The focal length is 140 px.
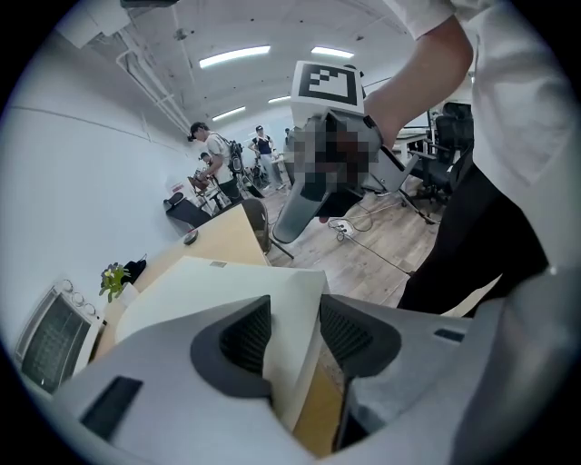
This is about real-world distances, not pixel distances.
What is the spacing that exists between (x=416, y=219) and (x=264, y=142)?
3.122 m

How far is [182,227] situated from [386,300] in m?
2.500

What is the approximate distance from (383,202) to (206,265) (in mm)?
1860

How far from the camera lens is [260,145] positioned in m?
2.792

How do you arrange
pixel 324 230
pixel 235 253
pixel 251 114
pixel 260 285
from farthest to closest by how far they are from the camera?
pixel 251 114 → pixel 324 230 → pixel 235 253 → pixel 260 285

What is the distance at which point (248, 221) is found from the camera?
0.454 m

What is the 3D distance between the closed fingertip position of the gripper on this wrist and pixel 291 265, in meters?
1.129

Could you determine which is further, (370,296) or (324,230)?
(324,230)

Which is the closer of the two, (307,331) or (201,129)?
(307,331)

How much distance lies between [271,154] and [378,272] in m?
3.086

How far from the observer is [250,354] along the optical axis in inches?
2.41

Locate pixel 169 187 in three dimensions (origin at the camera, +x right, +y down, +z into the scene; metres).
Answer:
(-2.036, -0.698, 1.757)

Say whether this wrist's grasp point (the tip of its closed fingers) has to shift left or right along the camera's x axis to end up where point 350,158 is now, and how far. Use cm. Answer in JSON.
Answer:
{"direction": "right", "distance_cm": 4.1}

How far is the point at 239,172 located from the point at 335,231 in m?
1.370

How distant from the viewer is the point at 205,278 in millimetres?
169

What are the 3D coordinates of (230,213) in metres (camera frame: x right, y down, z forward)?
(-0.288, -0.073, 0.597)

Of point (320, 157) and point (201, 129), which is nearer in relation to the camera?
point (320, 157)

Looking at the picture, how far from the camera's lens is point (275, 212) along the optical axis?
7.600 feet

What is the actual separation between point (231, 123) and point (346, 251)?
5.517m

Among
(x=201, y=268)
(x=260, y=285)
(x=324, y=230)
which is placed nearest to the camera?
(x=260, y=285)

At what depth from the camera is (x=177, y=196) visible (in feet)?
5.455

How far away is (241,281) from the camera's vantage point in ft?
0.481

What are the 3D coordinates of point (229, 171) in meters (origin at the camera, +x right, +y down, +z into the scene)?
(-0.773, -0.716, 1.510)

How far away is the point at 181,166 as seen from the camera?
256.1cm

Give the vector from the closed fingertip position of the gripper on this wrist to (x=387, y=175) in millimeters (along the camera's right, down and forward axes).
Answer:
(92, -111, 12)

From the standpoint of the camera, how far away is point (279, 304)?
0.367 feet

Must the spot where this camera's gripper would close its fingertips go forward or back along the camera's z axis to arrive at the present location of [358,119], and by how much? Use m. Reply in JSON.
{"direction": "back", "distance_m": 0.021}
